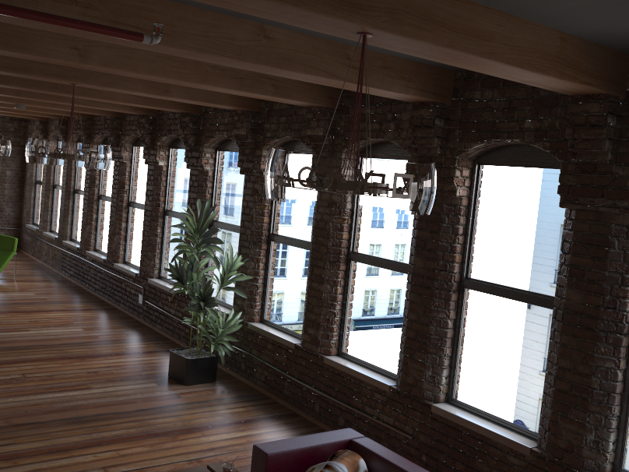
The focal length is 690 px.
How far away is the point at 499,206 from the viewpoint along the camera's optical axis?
542 centimetres

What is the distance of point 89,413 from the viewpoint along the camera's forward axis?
258 inches

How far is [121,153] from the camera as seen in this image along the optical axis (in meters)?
11.3

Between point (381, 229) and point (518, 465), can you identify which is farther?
point (381, 229)

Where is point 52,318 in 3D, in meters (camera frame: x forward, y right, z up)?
(10.14, -3.86, -1.22)

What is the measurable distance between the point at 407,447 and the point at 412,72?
122 inches

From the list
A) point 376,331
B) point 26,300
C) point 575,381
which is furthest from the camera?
point 26,300

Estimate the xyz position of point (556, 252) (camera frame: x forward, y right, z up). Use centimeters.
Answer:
(501, 175, -12)

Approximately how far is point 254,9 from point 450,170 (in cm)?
295

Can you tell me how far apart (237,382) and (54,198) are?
29.1 feet

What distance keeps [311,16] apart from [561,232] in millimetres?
2841

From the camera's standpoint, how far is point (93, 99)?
8332 millimetres

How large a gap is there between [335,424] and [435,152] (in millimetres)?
2836

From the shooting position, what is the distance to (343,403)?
6544 mm

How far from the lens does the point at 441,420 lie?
18.4ft

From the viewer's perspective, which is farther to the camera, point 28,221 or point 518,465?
point 28,221

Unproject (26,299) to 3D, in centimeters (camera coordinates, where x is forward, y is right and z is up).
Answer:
(1127, -472, -104)

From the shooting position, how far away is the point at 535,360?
510 centimetres

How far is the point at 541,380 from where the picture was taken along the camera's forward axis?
16.6 ft

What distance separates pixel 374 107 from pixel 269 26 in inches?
79.5

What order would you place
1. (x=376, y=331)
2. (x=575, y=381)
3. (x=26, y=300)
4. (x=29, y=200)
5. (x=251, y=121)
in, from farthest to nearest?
(x=29, y=200)
(x=26, y=300)
(x=251, y=121)
(x=376, y=331)
(x=575, y=381)

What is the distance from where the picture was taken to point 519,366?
5207mm

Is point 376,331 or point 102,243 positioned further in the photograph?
point 102,243
